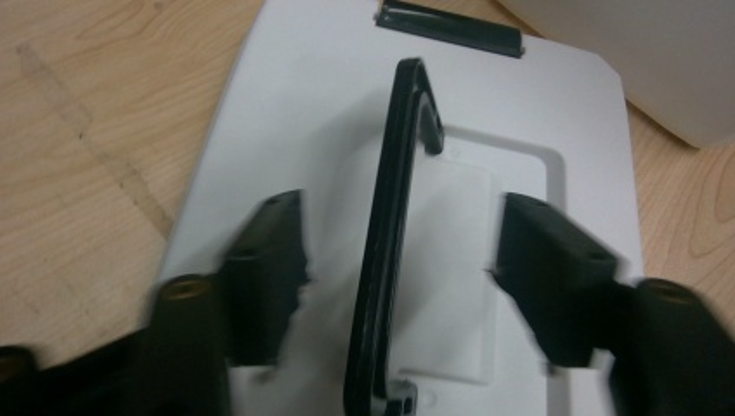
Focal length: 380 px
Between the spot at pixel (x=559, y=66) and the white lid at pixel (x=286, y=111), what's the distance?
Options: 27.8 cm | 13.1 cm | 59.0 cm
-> 13.1 cm
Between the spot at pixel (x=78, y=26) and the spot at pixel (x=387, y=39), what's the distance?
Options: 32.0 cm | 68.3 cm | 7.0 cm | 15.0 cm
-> 15.0 cm
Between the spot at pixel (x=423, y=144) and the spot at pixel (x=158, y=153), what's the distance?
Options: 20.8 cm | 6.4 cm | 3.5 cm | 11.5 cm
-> 11.5 cm
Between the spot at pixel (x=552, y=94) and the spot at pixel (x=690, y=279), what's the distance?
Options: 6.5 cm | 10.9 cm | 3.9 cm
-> 10.9 cm
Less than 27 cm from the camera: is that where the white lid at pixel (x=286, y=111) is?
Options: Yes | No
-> Yes
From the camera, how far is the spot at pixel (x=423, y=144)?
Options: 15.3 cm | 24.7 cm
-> 15.3 cm
